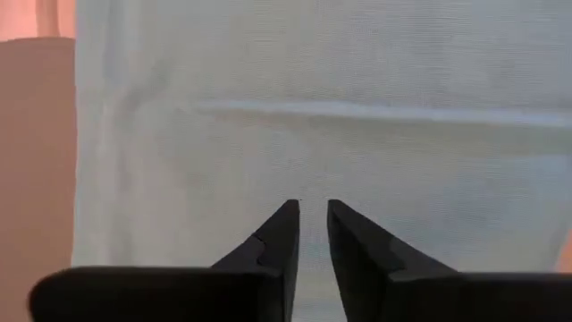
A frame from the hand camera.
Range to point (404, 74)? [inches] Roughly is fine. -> 5 in.
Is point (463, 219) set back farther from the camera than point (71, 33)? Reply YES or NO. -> NO.
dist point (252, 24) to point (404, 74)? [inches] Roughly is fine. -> 3 in.
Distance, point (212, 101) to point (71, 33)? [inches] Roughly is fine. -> 4 in.
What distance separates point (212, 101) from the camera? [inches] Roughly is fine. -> 6 in.
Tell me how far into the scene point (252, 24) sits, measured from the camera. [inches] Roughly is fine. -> 5 in.
